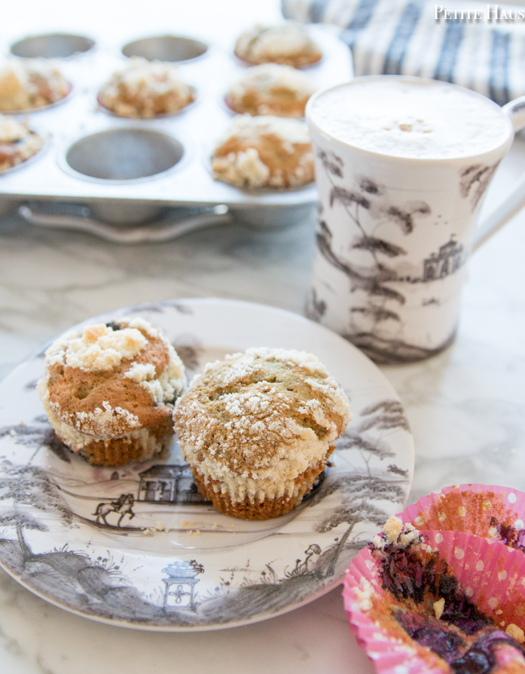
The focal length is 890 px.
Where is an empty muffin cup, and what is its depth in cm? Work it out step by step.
Location: (123, 154)
Edges: (65, 158), (182, 151)
Size in pixels = √((182 − 65)² + (158 − 151)²) = 117 px
True size ≈ 7.2 cm
Depth = focal length × true size ÷ size in pixels = 890 × 7.2 ÷ 117 = 54.8 cm
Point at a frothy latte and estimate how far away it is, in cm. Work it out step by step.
Location: (411, 118)
Edges: (310, 110), (511, 127)
Size in pixels = √((511 − 310)² + (127 − 110)²) = 202 px
True size ≈ 8.8 cm
Depth = focal length × true size ÷ size in pixels = 890 × 8.8 ÷ 202 = 38.8 cm
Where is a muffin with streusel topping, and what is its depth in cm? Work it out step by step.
Location: (259, 430)
Edges: (207, 497), (315, 356)
Size in pixels = √((315 − 207)² + (497 − 356)²) = 178 px
True size ≈ 7.1 cm
Depth = focal length × true size ÷ size in pixels = 890 × 7.1 ÷ 178 = 35.5 cm
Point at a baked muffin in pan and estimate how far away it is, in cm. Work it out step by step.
Location: (145, 90)
Edges: (98, 93), (193, 87)
Size in pixels = √((193 − 98)² + (93 − 87)²) = 95 px
True size ≈ 6.0 cm
Depth = focal length × true size ÷ size in pixels = 890 × 6.0 ÷ 95 = 56.2 cm
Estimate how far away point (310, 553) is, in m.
0.337
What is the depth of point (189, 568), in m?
0.338
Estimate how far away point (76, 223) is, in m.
0.514
